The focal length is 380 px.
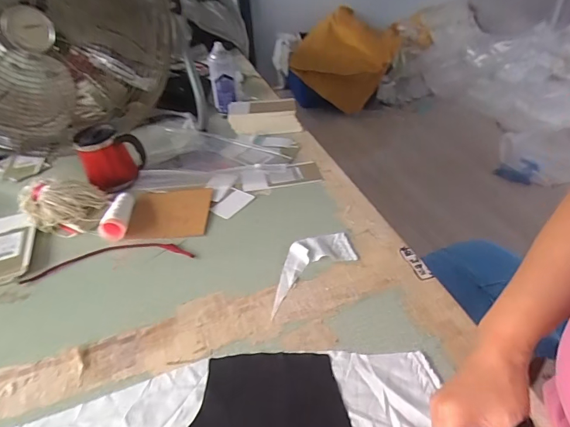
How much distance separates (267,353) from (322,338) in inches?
2.93

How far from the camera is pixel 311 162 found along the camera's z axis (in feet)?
2.748

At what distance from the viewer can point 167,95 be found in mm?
957

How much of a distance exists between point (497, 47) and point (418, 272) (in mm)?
2292

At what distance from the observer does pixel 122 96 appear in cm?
93.6

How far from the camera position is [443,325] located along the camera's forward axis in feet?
1.677

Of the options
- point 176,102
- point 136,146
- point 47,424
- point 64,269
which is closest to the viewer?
point 47,424

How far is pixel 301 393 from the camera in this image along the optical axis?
450 mm

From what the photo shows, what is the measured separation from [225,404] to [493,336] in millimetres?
298

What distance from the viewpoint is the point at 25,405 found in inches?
17.62

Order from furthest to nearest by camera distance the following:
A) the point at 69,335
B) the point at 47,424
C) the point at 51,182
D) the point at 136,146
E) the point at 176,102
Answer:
1. the point at 176,102
2. the point at 136,146
3. the point at 51,182
4. the point at 69,335
5. the point at 47,424

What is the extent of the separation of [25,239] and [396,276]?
2.018 ft

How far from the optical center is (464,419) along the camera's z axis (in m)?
0.293

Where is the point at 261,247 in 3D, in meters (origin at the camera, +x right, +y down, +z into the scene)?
(-0.040, 0.059, 0.656)

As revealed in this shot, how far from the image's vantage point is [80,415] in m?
0.434

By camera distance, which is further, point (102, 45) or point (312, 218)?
point (102, 45)

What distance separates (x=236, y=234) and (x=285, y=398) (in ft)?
0.984

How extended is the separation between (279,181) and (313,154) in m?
0.128

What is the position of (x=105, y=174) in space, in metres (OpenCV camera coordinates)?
(-0.370, -0.080, 0.782)

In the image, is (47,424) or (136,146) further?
(136,146)

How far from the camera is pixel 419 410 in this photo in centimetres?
42.7

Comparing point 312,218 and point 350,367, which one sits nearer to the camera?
point 350,367

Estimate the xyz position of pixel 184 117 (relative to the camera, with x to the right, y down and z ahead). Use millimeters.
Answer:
(-258, -246, 973)
